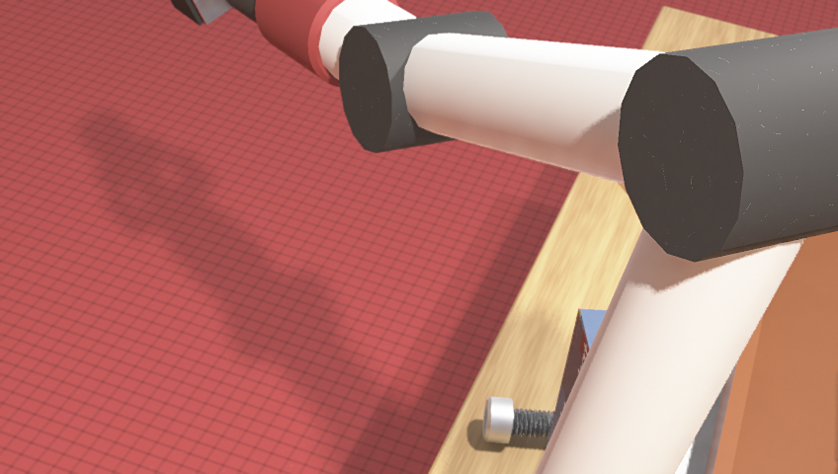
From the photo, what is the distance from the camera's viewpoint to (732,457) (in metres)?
0.928

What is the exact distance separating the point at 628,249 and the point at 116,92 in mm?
1544

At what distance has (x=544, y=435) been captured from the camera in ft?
3.343

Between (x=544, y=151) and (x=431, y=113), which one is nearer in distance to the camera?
(x=544, y=151)

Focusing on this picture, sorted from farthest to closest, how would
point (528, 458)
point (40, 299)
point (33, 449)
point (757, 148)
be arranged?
point (40, 299)
point (33, 449)
point (528, 458)
point (757, 148)

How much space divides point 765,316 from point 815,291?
63mm

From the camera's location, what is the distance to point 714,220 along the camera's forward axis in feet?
1.516

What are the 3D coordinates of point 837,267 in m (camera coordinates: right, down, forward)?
(0.348, 0.025, 1.236)

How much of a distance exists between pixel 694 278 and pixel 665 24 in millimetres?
1103

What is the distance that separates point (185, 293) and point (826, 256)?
1.139 metres

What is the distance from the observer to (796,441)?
1055 millimetres

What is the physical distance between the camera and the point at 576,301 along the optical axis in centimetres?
116.2

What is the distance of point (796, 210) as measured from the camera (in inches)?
18.21

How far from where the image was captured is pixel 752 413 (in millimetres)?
1074

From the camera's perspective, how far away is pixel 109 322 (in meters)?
2.087

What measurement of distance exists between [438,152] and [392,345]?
52.4cm

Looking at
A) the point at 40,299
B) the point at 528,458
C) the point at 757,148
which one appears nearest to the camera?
the point at 757,148

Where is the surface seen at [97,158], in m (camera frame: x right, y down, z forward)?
(-0.522, -0.127, 2.410)

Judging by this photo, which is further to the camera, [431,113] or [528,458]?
[528,458]

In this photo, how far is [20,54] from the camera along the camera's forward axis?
264.4cm

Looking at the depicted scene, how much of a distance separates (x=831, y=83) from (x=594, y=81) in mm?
115

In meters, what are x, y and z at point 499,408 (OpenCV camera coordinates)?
(0.055, 0.116, 1.007)

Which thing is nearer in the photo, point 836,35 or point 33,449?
point 836,35
